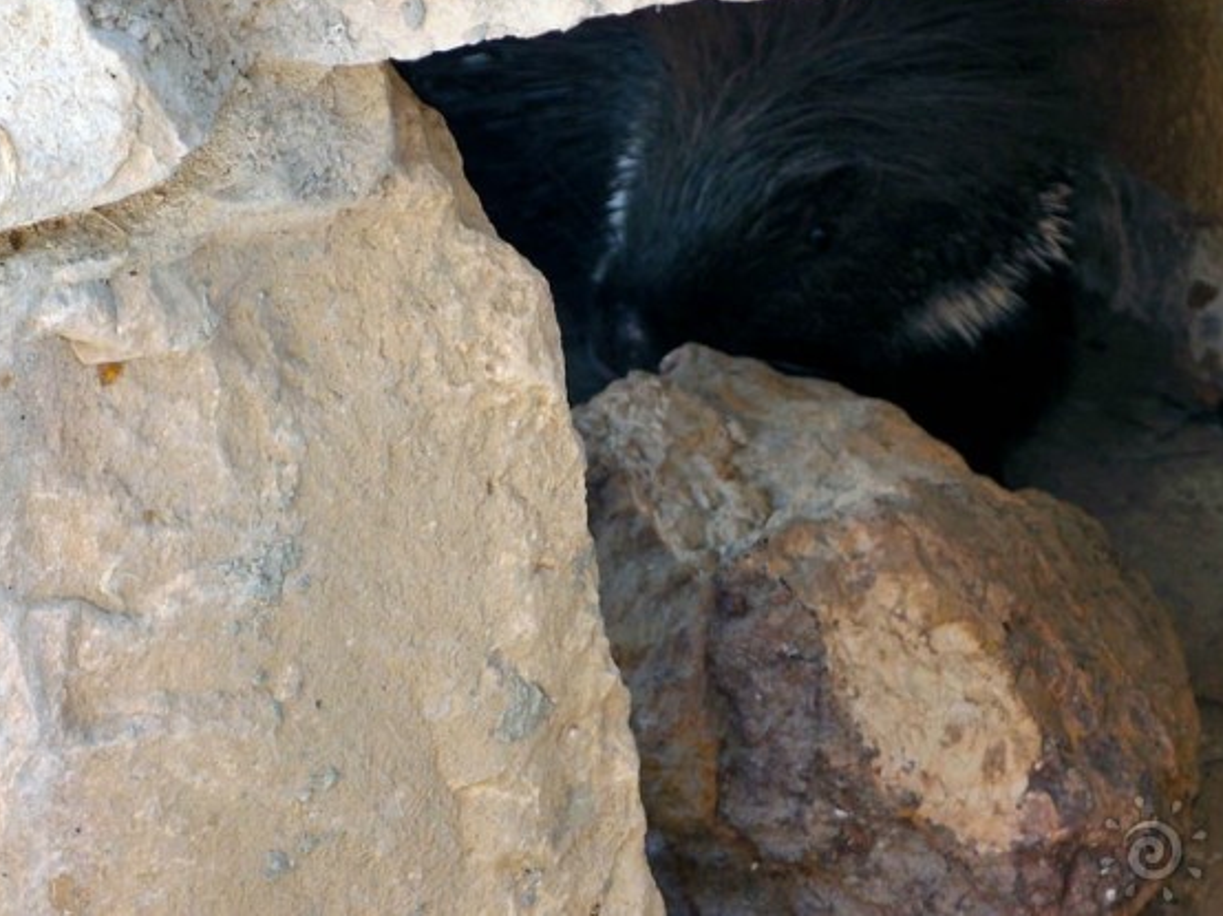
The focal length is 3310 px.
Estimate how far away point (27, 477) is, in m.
1.279
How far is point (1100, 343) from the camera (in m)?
2.246
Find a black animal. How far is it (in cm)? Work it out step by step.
Position in the image: (800, 184)
Endpoints: (422, 98), (1065, 224)
Size in the image = √((1065 - 422)² + (224 - 98)²) = 655 px
Real size ≈ 42.0 cm
Distance = focal length · real size / size in the image = 3310 · 42.0 / 655 = 212.2 cm
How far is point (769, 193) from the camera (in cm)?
207.2
